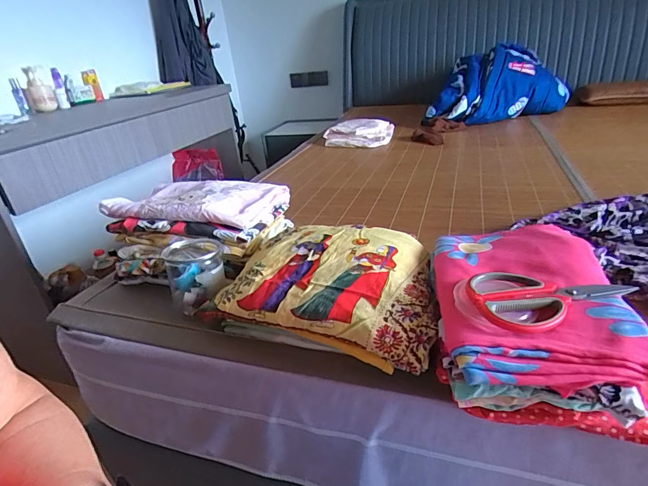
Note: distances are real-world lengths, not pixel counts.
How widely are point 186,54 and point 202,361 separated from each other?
2.205 meters

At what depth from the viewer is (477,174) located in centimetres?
105.3

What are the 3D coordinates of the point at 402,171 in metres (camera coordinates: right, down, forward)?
(0.240, -0.218, 1.206)

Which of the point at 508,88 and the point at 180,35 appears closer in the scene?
the point at 508,88

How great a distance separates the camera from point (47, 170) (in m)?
1.144

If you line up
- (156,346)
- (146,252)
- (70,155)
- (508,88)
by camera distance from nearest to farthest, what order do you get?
(156,346)
(146,252)
(70,155)
(508,88)

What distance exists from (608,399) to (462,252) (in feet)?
0.767

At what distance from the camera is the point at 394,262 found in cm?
53.6

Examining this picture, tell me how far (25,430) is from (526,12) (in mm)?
2523

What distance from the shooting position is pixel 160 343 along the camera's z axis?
1.882ft

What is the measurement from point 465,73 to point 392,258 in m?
1.673

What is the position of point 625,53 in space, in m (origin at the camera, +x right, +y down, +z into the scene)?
(1.658, -1.040, 2.160)

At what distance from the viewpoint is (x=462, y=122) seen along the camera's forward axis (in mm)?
1712

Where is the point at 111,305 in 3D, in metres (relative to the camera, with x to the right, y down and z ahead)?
(-0.359, 0.106, 0.664)

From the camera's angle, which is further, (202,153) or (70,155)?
(202,153)

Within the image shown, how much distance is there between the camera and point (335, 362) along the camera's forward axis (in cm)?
49.1

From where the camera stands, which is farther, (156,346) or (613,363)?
(156,346)

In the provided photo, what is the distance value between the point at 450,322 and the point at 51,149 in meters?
1.245

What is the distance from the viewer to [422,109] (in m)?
2.349

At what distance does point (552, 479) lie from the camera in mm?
423

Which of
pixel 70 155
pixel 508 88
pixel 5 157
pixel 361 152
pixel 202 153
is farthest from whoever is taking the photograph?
pixel 202 153

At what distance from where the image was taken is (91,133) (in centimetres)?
128.7

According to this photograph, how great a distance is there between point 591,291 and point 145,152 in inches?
57.55
